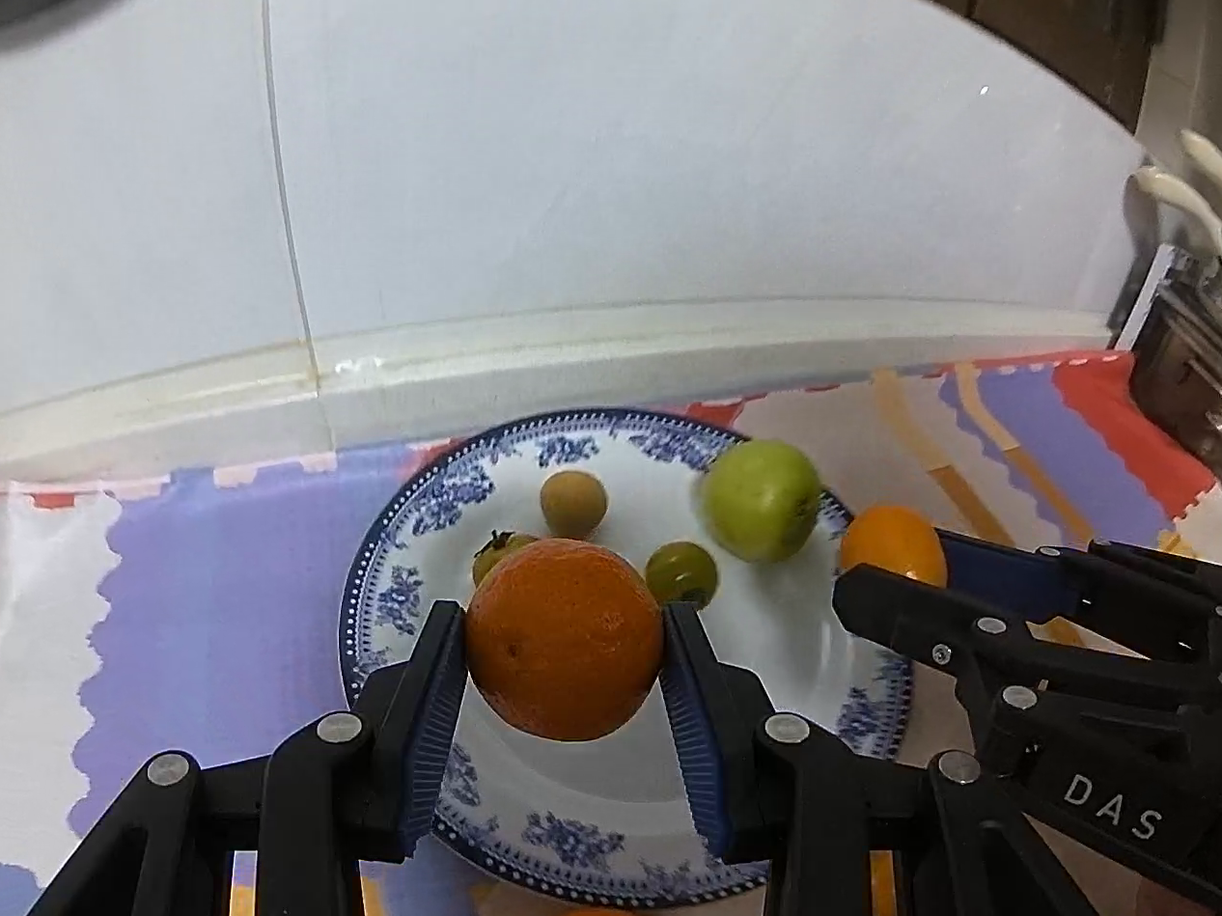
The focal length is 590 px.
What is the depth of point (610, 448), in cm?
27.6
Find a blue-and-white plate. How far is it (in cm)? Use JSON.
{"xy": [593, 823], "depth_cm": 15.6}
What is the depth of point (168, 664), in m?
0.187
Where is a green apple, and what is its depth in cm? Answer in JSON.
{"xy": [763, 484], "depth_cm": 21.7}
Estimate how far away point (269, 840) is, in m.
0.051
